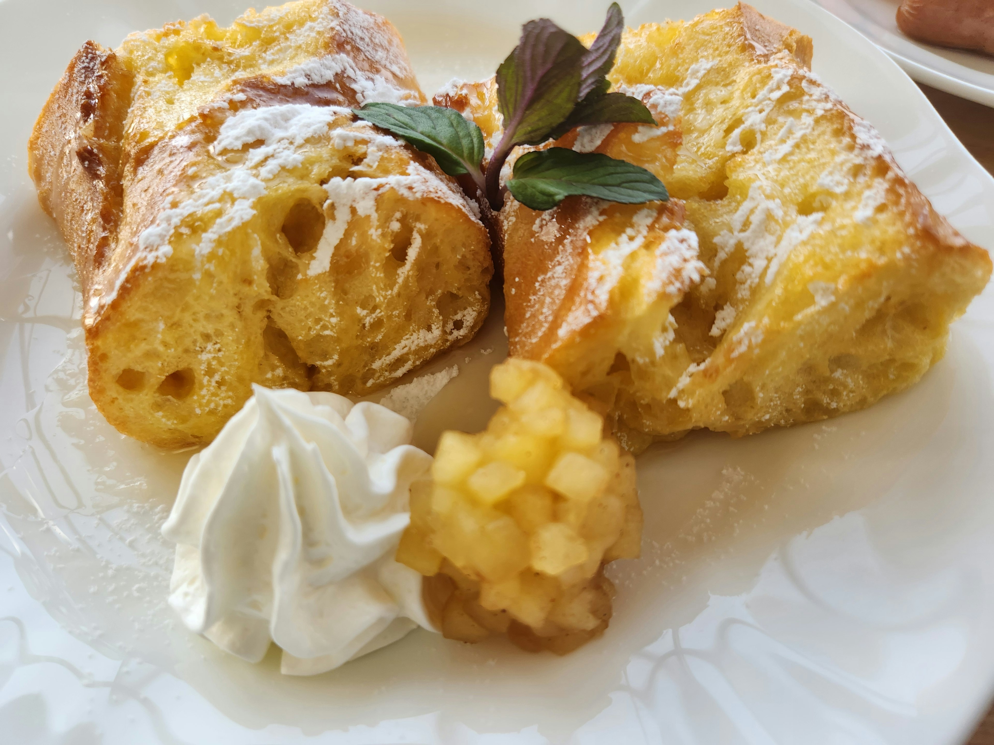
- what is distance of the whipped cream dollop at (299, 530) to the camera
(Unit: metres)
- about 0.152 metres
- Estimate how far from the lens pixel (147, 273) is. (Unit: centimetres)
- about 16.2 centimetres
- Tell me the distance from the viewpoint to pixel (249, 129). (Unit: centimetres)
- about 17.3 centimetres
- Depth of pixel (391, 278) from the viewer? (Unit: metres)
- about 0.180 metres
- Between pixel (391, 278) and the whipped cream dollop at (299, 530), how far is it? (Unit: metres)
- about 0.054 metres
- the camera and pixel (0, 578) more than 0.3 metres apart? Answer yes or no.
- no
